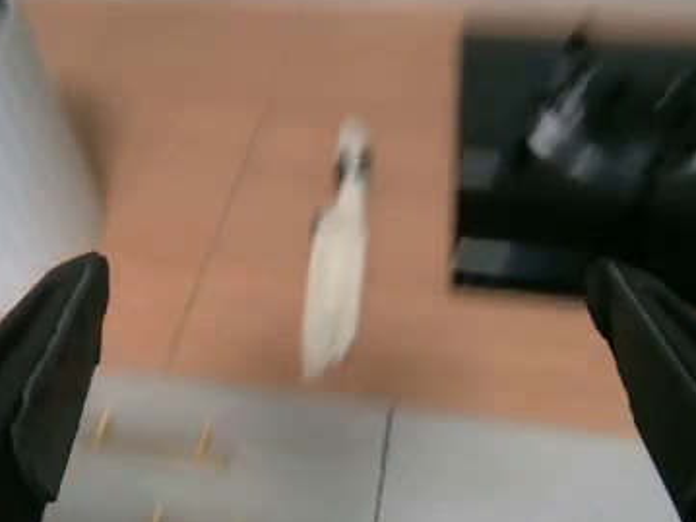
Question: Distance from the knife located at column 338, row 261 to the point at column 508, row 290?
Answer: 13.1 centimetres.

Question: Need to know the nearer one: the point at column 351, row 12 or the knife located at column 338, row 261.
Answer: The knife located at column 338, row 261.

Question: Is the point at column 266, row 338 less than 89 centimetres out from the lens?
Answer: Yes.

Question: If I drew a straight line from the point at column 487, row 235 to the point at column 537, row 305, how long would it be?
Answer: 7.4 centimetres.

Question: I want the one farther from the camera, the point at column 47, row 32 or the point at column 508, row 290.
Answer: The point at column 47, row 32.

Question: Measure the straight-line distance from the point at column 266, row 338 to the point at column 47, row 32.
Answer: 51.6 centimetres.

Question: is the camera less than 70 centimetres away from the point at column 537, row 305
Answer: Yes.

